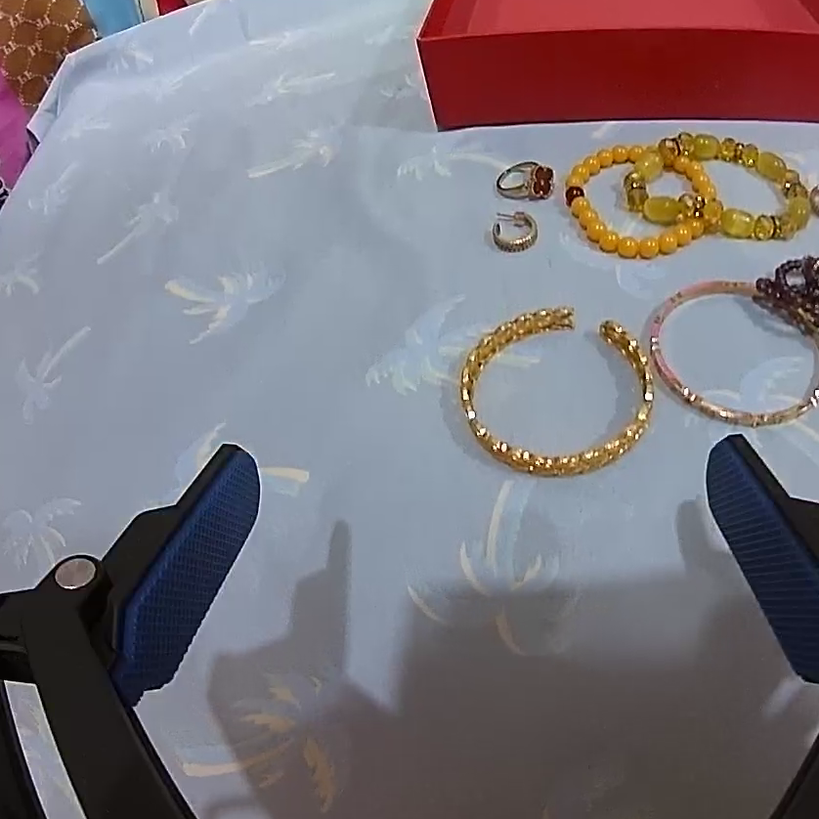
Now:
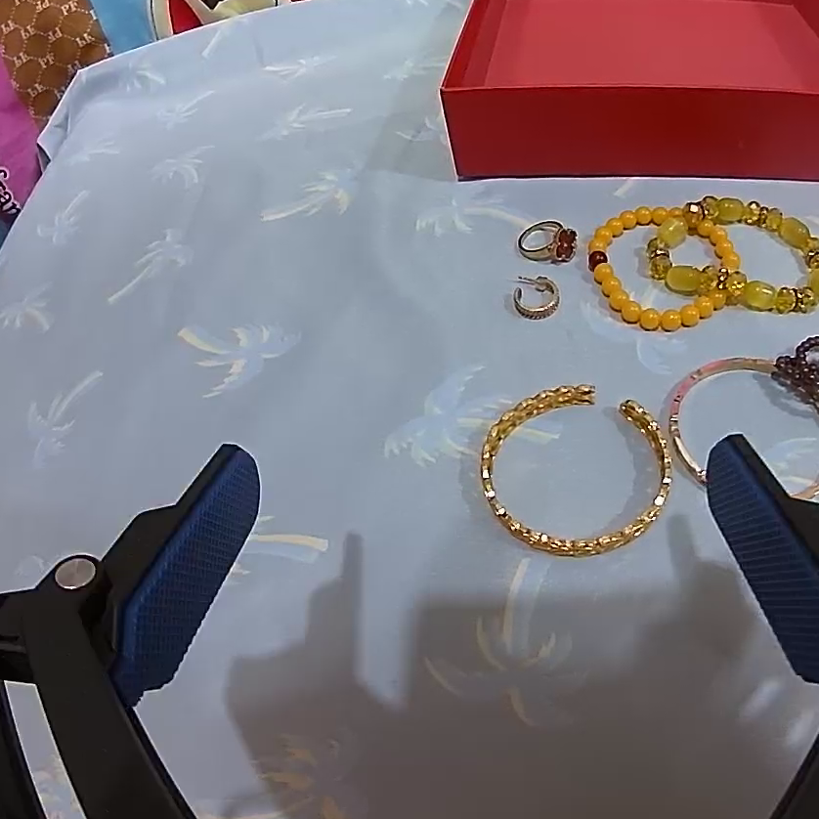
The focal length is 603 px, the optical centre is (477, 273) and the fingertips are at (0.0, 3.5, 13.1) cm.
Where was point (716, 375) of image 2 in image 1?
[697, 299]
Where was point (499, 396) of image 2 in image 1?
[480, 324]
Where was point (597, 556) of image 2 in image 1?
[582, 475]
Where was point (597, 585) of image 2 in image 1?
[583, 505]
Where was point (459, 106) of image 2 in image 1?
[438, 55]
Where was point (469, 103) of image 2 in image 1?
[447, 51]
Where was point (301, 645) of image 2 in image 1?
[286, 596]
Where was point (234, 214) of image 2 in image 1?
[220, 174]
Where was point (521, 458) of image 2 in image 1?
[502, 382]
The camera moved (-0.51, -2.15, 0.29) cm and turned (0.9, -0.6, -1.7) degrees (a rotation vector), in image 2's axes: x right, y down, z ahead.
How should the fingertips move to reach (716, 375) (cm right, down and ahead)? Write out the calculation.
In image 1: (697, 299)
Lens distortion: too large to triangulate
Depth by eye ≈ 19.8 cm
Right of the camera ≈ 8.4 cm
Down from the camera ≈ 3.6 cm
Offset = (right, down, depth) − fingertips = (8.4, 3.6, 19.8) − (0.0, 3.5, 13.1) = (8.4, 0.1, 6.7) cm
Between the fingers? no
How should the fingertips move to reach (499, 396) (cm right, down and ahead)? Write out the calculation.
In image 1: (480, 324)
Lens distortion: small
Corrected for the turn = (480, 324) rotated by (-0.9, 0.6, 1.7) degrees = (485, 334)
Disparity in y = 334 − 396 = -62 px
Pixels from centre = 334 − 273 = 61 px
Depth = (focal length × move down − pixels from centre × move ahead) / disparity = (603 × (-2.15) − 61 × 0.29) / (-62) = (-1296.45 − 17.69) / (-62) = -1314.14 / (-62) = 21.2 cm
Right of the camera = (x − centre x) × depth / focal length = (499 − 477) × 21.2 / 603 = 0.8 cm
Down from the camera = (y − centre y) × depth / focal length = (396 − 273) × 21.2 / 603 = 4.3 cm
Offset = (right, down, depth) − fingertips = (0.8, 4.3, 21.2) − (0.0, 3.5, 13.1) = (0.8, 0.8, 8.1) cm
Between the fingers? no
